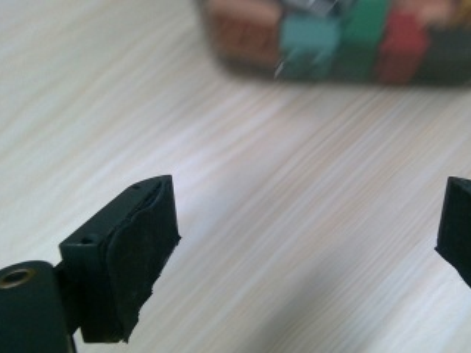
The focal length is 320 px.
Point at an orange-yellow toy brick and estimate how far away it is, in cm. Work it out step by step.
Position in the image: (243, 19)
Endpoints: (211, 33), (277, 33)
Size in the image = 277 − 211 = 66 px
Real size ≈ 3.7 cm
Depth = focal length × real size ÷ size in the image = 320 × 3.7 ÷ 66 = 17.9 cm
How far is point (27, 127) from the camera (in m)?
0.197
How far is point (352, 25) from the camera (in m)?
0.173
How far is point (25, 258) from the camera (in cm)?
16.3
